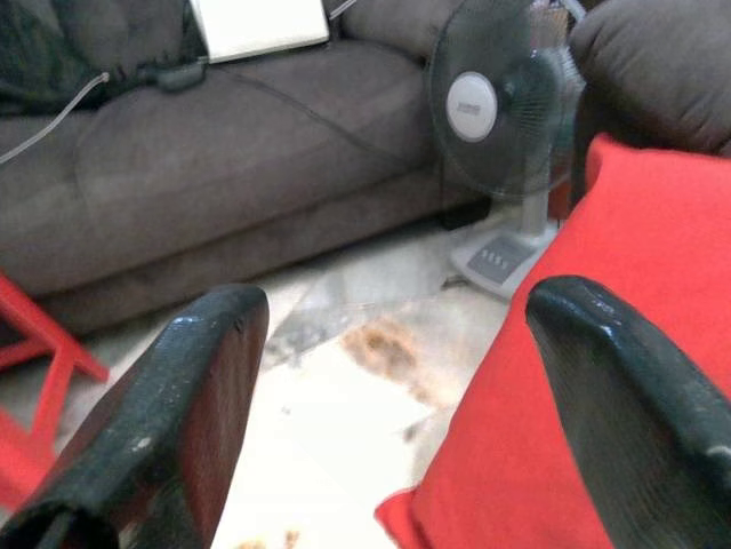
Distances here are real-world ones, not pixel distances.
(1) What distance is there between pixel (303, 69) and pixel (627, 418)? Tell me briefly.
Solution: The 3D distance between pixel (303, 69) and pixel (627, 418) comes to 93.4 cm.
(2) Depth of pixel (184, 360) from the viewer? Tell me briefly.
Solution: The photo places pixel (184, 360) at a depth of 6.5 cm.
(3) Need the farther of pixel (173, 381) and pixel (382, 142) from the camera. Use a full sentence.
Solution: Of pixel (173, 381) and pixel (382, 142), the one sitting further away is pixel (382, 142).
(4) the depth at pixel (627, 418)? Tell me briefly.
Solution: Along the camera's viewing axis, pixel (627, 418) is 6.7 cm out.
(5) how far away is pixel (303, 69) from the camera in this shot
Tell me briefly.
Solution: The depth of pixel (303, 69) is 88.8 cm.
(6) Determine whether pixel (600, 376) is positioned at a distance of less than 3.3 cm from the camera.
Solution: No.
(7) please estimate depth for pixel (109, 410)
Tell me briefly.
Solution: Looking through the camera, pixel (109, 410) is about 5.9 cm away.
